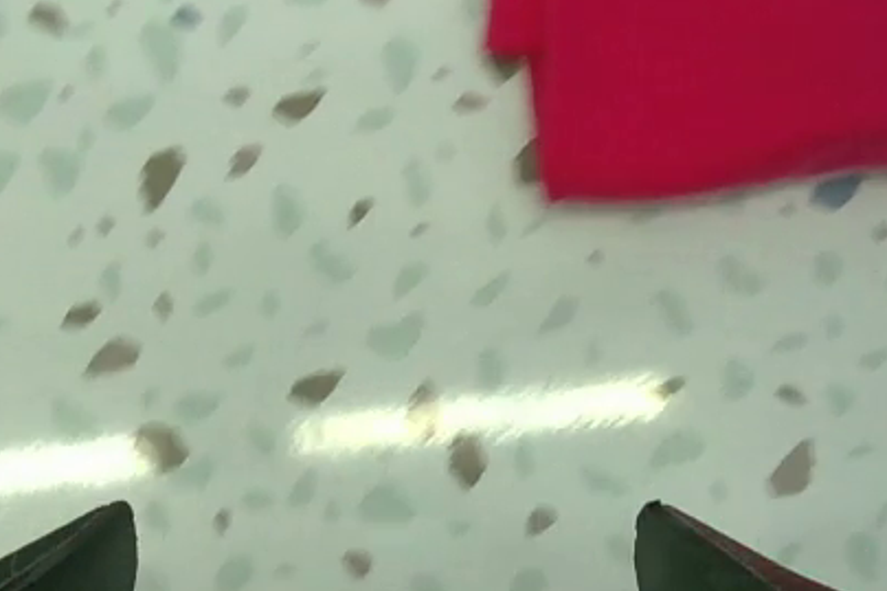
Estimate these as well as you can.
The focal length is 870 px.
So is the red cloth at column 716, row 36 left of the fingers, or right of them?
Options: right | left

right

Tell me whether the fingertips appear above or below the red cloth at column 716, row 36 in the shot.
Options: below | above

below

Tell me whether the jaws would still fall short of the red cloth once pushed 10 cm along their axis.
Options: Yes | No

Yes

